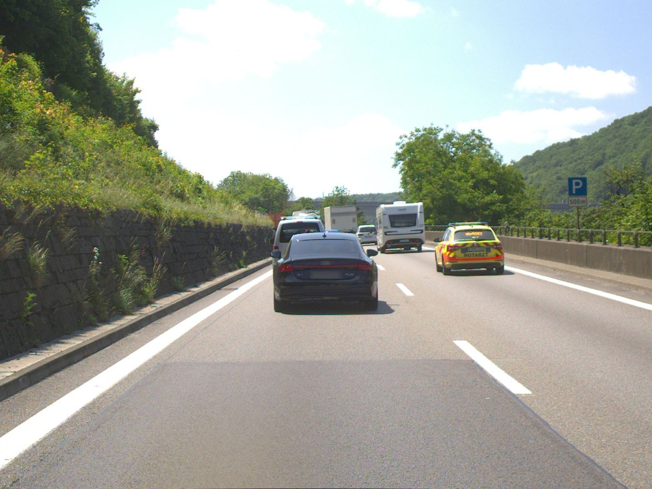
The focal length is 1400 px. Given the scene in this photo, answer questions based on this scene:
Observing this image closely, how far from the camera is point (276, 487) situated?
27.2ft

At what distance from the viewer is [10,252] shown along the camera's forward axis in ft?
51.9

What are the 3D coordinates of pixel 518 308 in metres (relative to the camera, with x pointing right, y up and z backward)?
(3.60, -1.18, -26.15)

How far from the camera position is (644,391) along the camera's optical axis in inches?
513

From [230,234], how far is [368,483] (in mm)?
38255

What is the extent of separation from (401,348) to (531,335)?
9.12 feet

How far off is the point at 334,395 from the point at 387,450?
3137 mm

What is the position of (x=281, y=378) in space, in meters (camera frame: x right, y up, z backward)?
(-0.45, -1.34, -14.04)

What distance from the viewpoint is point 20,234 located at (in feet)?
54.8

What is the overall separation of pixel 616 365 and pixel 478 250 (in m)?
24.6

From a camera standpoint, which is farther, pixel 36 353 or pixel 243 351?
pixel 243 351

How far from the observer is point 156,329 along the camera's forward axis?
21.0m

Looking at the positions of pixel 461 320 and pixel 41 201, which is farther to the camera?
pixel 461 320

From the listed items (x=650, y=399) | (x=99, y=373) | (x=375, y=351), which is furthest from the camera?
(x=375, y=351)

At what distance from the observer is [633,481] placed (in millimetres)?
8507

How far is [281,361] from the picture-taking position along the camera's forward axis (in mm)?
16016

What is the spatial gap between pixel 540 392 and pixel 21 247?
21.0 feet

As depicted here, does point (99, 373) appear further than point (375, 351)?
No

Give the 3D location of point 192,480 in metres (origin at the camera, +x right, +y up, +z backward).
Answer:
(-0.81, -1.41, -8.42)

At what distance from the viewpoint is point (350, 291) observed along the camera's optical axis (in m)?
23.8

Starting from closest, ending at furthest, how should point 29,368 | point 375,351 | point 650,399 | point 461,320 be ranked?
point 650,399 < point 29,368 < point 375,351 < point 461,320

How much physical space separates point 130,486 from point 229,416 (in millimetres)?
3071

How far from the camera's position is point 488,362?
1593 cm
